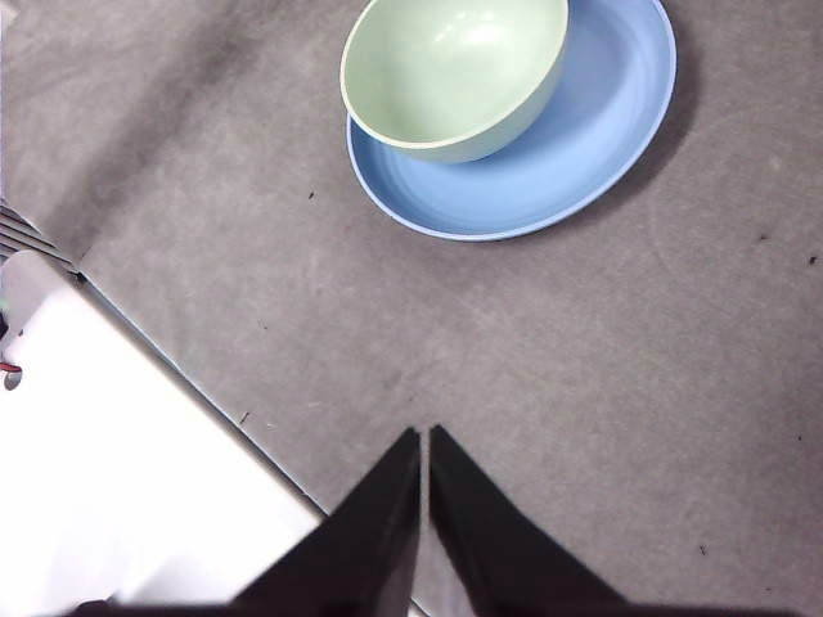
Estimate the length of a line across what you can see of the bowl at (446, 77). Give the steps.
Real span ≈ 13.0 cm
Opposite edges: (341, 81), (557, 81)
Span in pixels = 557 - 341 = 216 px
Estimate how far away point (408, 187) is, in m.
0.38
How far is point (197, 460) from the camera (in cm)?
37.4
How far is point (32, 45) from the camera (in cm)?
60.2
